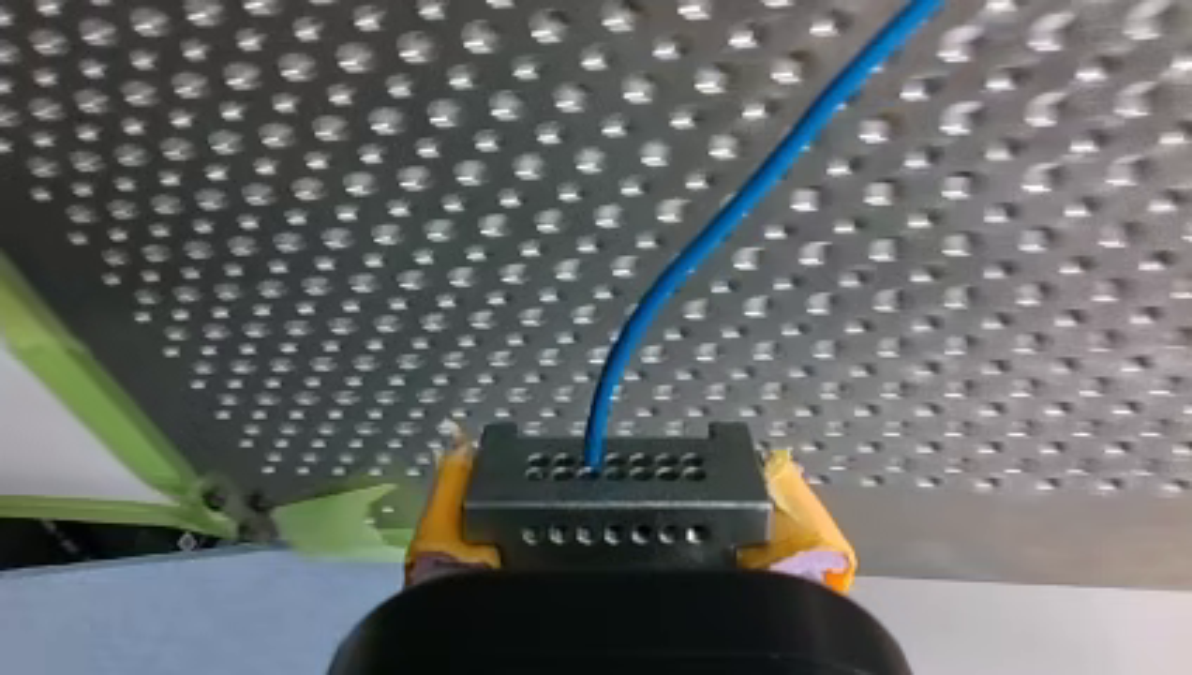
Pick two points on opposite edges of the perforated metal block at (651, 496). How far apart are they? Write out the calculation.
Physical size: about 4.0 cm
Opposite edges: (468, 496), (768, 496)
Size in the image = 768 - 468 = 300 px
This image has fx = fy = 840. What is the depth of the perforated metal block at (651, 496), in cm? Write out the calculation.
Distance from the camera = focal length * physical size / size in the image = 840 * 4.0 / 300 = 11.2 cm
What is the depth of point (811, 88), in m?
0.221
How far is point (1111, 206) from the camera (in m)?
0.226
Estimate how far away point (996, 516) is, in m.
0.326
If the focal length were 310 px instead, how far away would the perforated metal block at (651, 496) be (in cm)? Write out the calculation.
Distance from the camera = focal length * physical size / size in the image = 310 * 4.0 / 300 = 4.1 cm
